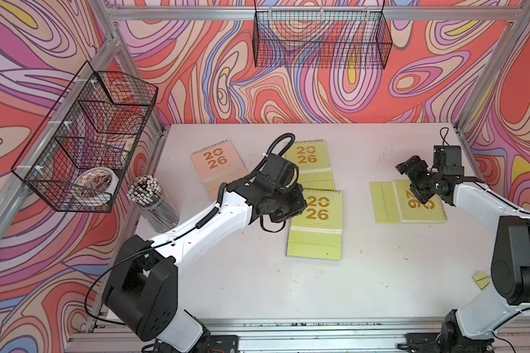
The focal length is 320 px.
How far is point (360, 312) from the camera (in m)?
0.81
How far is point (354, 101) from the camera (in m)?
1.18
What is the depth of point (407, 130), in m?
1.24
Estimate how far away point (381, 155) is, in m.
1.13
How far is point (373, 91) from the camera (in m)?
1.16
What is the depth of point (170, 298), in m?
0.45
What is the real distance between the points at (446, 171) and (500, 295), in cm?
31.1
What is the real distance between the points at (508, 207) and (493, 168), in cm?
61.1
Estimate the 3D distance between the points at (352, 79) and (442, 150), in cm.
46.7
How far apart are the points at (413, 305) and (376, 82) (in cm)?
71.9
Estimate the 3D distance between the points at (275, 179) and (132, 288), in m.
0.31
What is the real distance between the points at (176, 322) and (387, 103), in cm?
98.3
